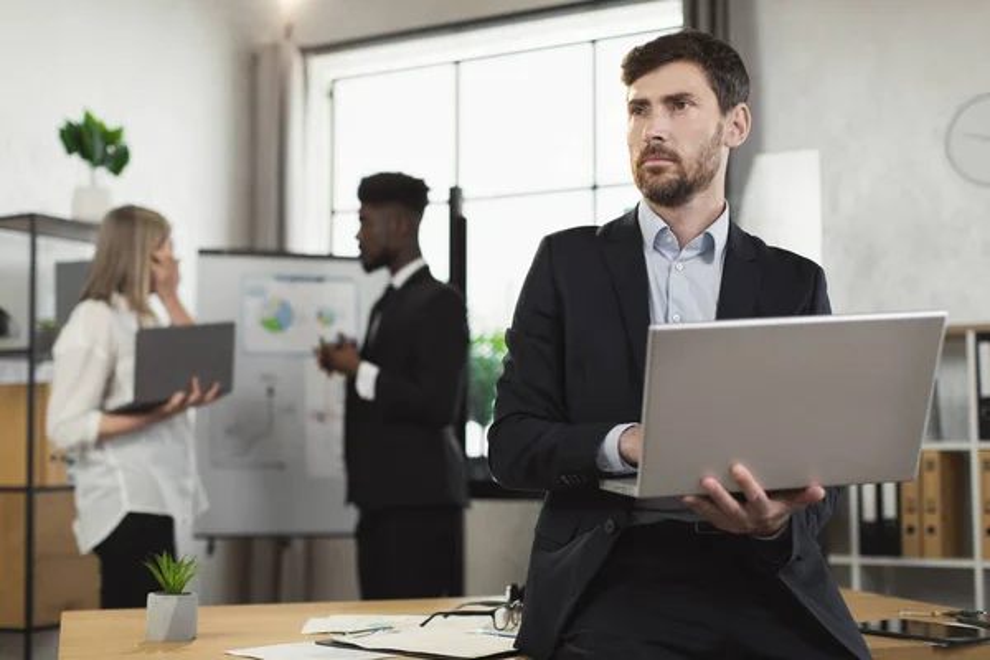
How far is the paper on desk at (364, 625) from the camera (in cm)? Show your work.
Opposite edges: (303, 624), (423, 621)
Real span ~ 19.7 cm
Apparent span = sqrt((423 - 303)**2 + (624 - 621)**2) = 120 px
Focal length ~ 1290 px
Distance from the camera = focal length * real span / apparent span = 1290 * 19.7 / 120 = 211.8 cm
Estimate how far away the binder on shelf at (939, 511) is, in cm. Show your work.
Opposite edges: (940, 451), (940, 558)
Real span ~ 35.5 cm
Apparent span = 558 - 451 = 107 px
Distance from the camera = focal length * real span / apparent span = 1290 * 35.5 / 107 = 428.0 cm
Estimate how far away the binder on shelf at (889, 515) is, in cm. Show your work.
Opposite edges: (890, 483), (890, 555)
Real span ~ 24.4 cm
Apparent span = 555 - 483 = 72 px
Distance from the camera = focal length * real span / apparent span = 1290 * 24.4 / 72 = 437.2 cm
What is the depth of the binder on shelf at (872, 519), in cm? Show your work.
Opposite edges: (870, 484), (870, 555)
Real span ~ 23.9 cm
Apparent span = 555 - 484 = 71 px
Distance from the camera = focal length * real span / apparent span = 1290 * 23.9 / 71 = 434.2 cm
